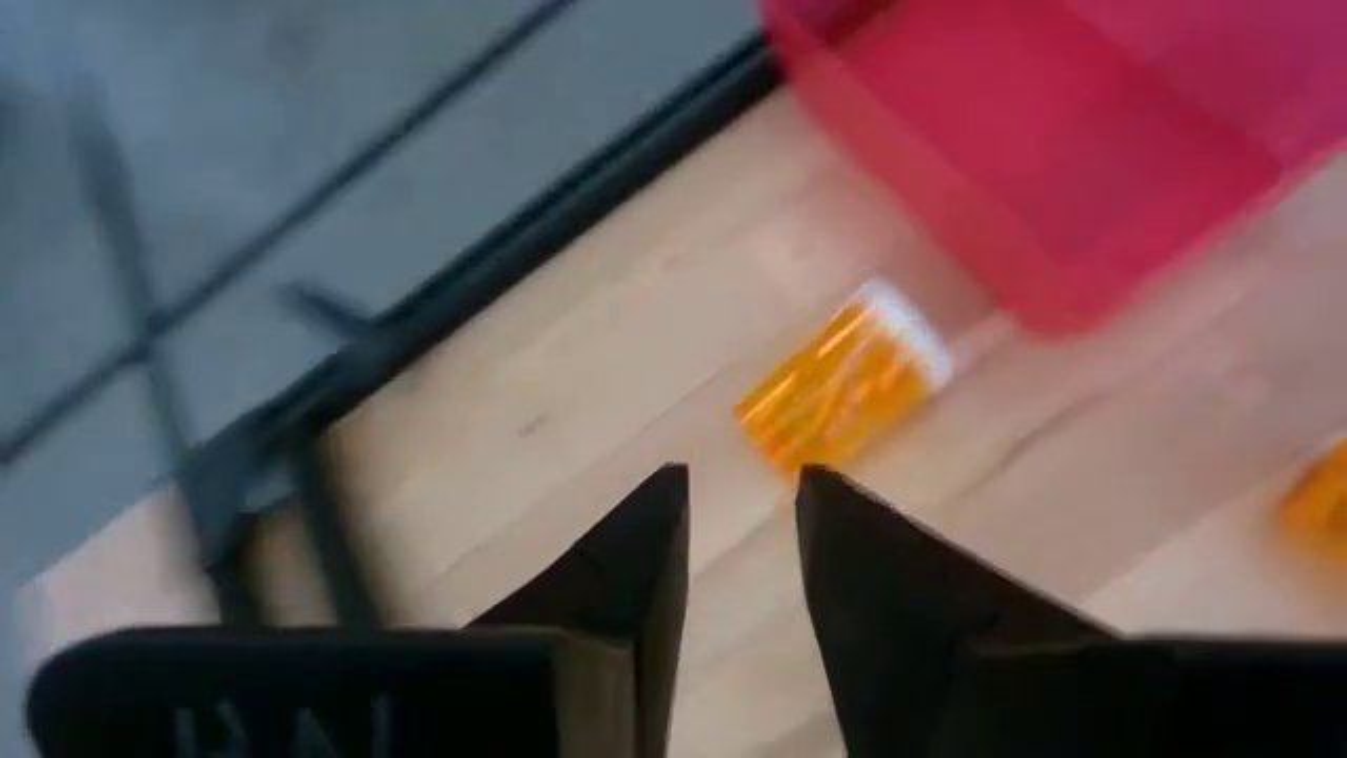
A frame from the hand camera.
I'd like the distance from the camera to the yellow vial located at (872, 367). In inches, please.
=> 9.1 in.
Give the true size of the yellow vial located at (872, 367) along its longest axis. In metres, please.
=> 0.074 m.
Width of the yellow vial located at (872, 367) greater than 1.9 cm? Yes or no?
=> Yes.
